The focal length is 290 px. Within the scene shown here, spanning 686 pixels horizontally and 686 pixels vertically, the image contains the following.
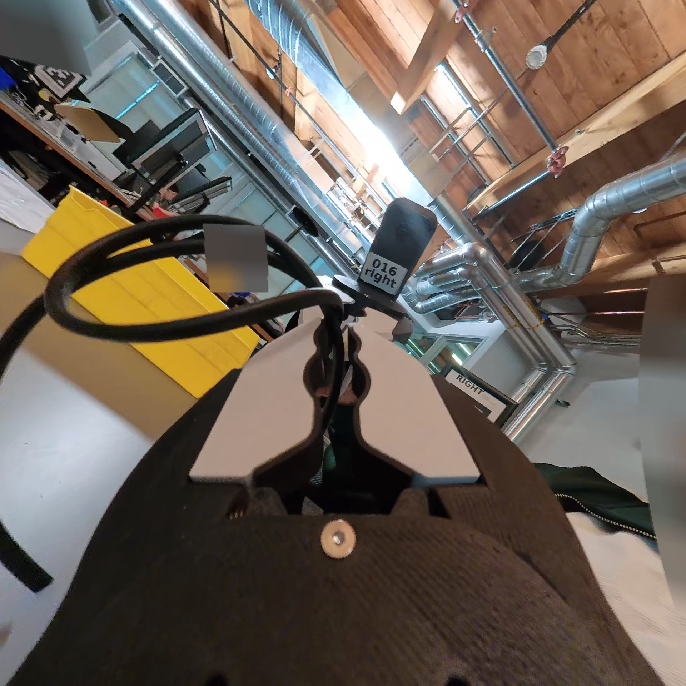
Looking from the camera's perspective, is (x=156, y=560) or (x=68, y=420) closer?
(x=156, y=560)

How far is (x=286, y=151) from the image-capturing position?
455.6 cm

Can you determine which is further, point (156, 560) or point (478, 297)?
point (478, 297)

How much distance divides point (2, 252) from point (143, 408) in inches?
9.49

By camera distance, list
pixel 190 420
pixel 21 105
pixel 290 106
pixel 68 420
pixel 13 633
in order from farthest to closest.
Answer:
pixel 290 106 → pixel 21 105 → pixel 68 420 → pixel 13 633 → pixel 190 420

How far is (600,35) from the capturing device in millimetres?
1749

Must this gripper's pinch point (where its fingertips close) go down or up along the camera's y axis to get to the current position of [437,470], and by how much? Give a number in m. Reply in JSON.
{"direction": "down", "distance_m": 0.038}

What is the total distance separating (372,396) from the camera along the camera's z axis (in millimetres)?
85

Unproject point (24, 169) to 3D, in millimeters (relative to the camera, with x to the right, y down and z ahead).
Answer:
(-3298, -1800, 2980)

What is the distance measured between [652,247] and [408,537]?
11.801 ft

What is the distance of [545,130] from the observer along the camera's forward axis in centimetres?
178.5

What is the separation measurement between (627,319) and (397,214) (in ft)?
11.822

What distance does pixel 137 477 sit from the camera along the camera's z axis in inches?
2.51

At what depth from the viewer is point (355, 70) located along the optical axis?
2.363 metres

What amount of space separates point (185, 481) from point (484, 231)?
3.745 m

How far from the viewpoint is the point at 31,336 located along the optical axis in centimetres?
24.9

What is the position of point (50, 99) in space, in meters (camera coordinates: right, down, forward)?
(-2.112, -1.757, 2.076)

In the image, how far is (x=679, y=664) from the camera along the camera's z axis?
0.183 meters

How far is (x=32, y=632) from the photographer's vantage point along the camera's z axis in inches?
4.57

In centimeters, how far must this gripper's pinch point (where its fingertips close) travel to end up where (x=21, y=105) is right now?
316.7

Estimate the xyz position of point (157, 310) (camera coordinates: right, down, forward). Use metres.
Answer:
(-0.237, -0.042, 0.368)

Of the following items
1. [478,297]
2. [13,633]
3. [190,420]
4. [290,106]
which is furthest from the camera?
[290,106]

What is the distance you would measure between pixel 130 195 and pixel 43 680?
4.092 m

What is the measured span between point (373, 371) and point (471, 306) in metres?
4.428

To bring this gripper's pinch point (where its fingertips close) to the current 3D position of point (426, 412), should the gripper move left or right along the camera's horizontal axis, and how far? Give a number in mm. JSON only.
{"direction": "right", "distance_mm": 24}

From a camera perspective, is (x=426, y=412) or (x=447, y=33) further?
(x=447, y=33)

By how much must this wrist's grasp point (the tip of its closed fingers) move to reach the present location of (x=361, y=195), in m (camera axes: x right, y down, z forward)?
(0.305, -2.478, 4.702)
